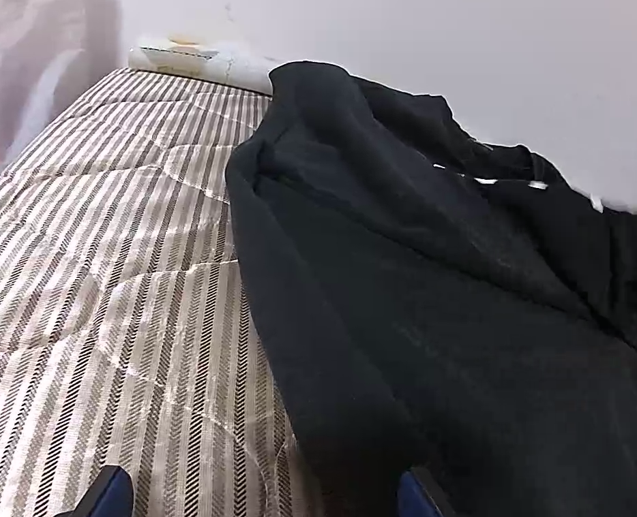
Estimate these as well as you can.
- Looking at this photo, what's the depth of point (137, 25)?
- ~418 mm.
- point (432, 99) or point (408, 452) nearer to camera
- Point (408, 452).
- Point (103, 351) or point (350, 500): which one is nearer the camera?
- Point (350, 500).
- Tell me how far into the scene point (575, 133) sits, measured from the camera.
- ~510 mm.
- Need depth of point (164, 478) from the camera.
- ~114 mm.
